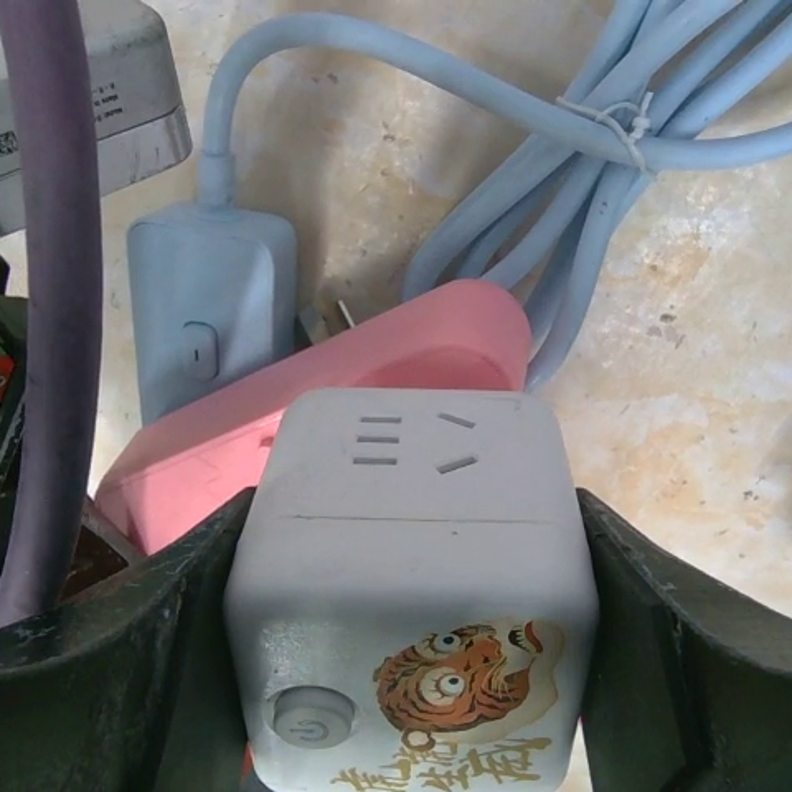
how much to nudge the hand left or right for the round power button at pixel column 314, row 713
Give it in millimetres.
16 mm to the left, approximately.
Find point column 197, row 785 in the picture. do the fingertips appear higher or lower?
The fingertips are higher in the picture.
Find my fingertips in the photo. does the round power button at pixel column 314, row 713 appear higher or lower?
In the photo, the round power button at pixel column 314, row 713 appears lower than the fingertips.
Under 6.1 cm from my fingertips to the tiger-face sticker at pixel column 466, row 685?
yes
